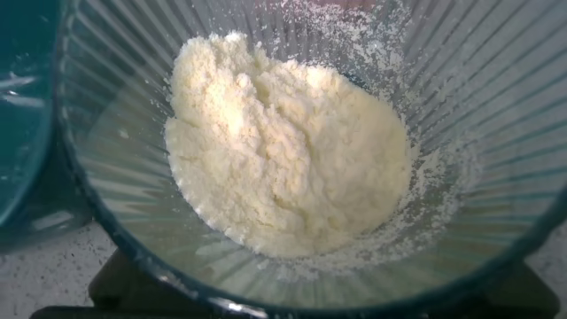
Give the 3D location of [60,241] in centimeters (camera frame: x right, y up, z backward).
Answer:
(-15.5, -5.5, -20.0)

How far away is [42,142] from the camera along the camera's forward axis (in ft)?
0.405

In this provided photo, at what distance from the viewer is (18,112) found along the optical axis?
0.240 metres

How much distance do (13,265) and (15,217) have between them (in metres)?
0.119

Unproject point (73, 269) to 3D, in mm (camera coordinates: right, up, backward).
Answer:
(-140, -72, -192)

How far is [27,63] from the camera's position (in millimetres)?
240

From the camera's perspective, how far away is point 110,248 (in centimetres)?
19.3

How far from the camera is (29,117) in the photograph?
0.778 feet

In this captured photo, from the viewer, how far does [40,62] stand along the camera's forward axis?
0.237m

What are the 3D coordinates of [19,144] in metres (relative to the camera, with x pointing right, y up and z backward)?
(-0.211, 0.014, -0.230)

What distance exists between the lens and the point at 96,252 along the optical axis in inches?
7.62

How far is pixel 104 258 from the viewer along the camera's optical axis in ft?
0.627

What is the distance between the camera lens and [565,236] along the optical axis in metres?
0.157
